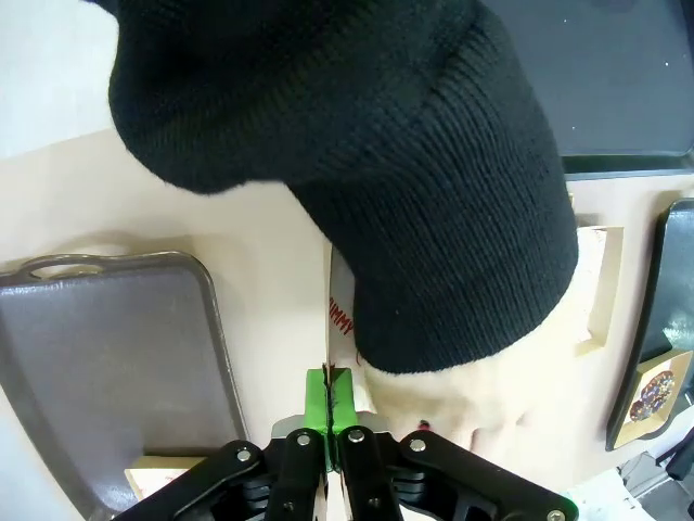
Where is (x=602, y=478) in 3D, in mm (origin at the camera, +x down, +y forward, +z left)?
(479, 664, -599)

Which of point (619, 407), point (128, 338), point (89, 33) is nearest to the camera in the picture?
point (89, 33)

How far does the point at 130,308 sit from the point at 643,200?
1.819ft

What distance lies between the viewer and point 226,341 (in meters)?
0.35

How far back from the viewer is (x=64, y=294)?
1.007ft

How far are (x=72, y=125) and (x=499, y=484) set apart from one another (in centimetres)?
37.1

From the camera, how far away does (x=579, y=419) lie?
0.46 metres

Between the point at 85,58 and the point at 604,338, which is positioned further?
the point at 604,338

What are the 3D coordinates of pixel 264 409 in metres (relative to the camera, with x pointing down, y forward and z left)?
(0.143, 0.376, 0.077)

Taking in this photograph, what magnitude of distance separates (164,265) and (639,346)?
0.55m

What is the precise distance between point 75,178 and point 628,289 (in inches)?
23.73

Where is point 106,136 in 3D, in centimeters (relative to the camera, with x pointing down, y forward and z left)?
(-11.0, 27.6, 19.5)

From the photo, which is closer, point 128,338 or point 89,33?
point 89,33

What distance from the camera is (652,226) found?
14.42 inches

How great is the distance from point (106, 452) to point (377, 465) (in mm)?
432

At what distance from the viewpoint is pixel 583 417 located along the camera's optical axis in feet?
1.51

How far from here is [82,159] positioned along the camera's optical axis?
0.28 metres

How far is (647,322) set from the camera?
384 mm

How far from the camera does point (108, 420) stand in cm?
35.4

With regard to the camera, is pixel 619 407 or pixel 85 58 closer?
pixel 85 58

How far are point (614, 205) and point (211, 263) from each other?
16.29 inches

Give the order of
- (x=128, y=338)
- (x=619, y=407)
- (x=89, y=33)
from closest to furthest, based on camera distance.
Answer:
(x=89, y=33) < (x=128, y=338) < (x=619, y=407)

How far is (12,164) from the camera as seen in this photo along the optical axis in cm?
26.5
